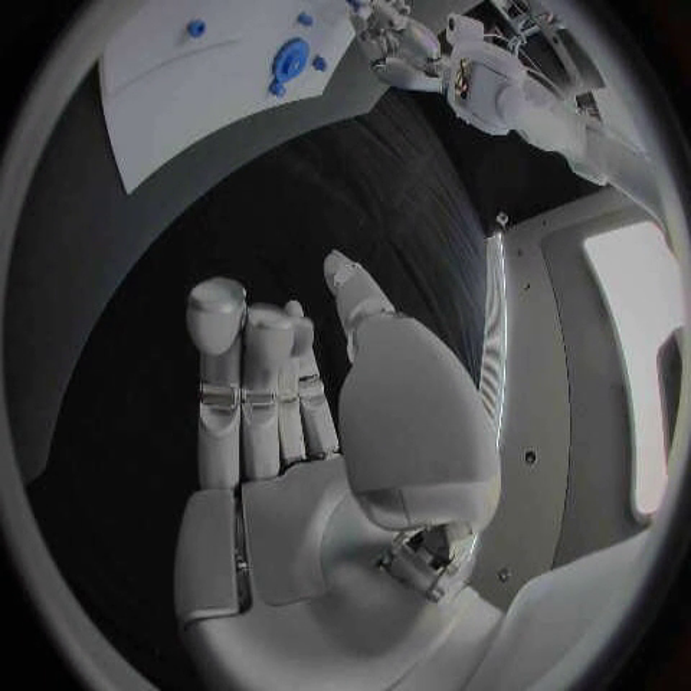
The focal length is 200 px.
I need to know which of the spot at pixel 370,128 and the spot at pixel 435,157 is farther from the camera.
the spot at pixel 435,157
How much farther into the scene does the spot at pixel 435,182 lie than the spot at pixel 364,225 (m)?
0.56 metres
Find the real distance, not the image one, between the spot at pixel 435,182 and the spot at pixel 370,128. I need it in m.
0.77 metres
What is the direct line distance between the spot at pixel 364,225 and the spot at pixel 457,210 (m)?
1.44 metres
